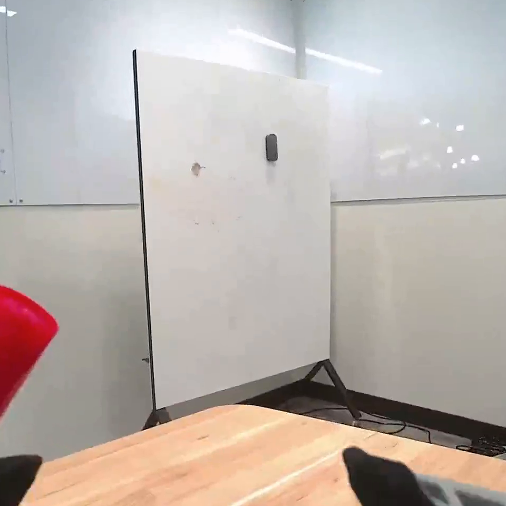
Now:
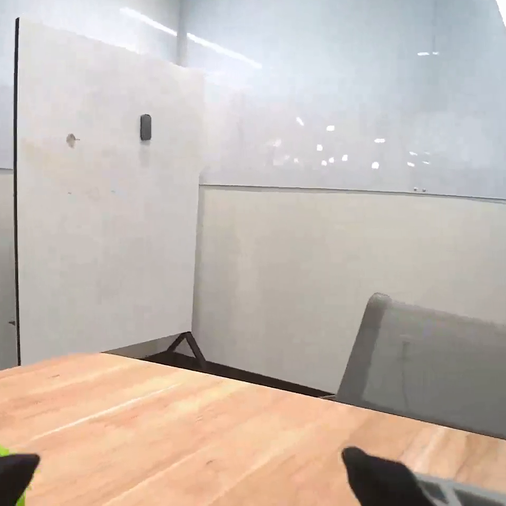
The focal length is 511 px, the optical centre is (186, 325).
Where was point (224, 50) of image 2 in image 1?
[343, 61]
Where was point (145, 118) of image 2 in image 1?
[270, 138]
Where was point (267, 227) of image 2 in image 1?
[407, 243]
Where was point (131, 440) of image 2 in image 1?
out of view
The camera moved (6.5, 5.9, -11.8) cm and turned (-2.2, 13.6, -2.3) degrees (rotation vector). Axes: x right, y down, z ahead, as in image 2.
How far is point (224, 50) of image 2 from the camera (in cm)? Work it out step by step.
Same point in image 1: (343, 61)
Lens distortion: too large to triangulate
Depth by eye ≈ 289.2 cm
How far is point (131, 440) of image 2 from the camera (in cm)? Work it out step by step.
Same point in image 1: out of view, so can't triangulate
Depth by eye ≈ 74.5 cm
